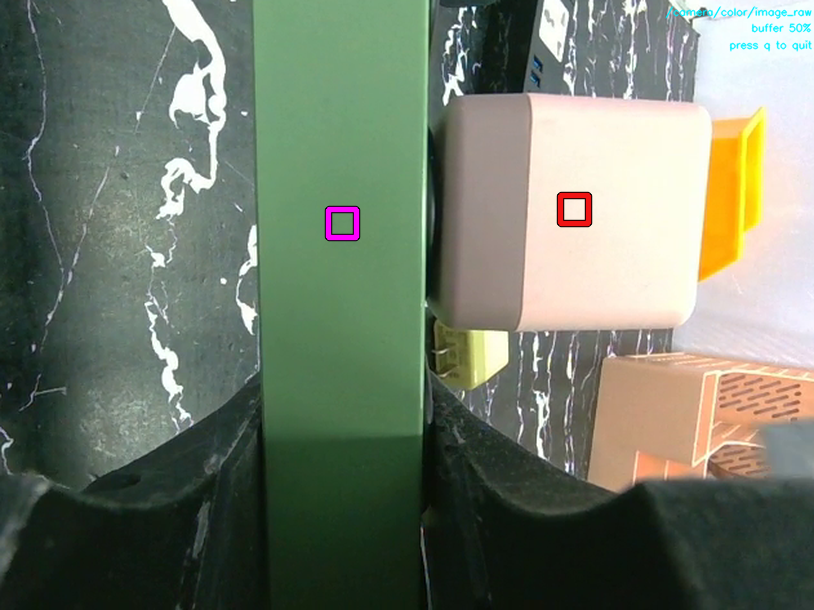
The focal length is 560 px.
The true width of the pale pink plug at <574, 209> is two inches.
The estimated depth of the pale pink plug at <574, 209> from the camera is four inches.
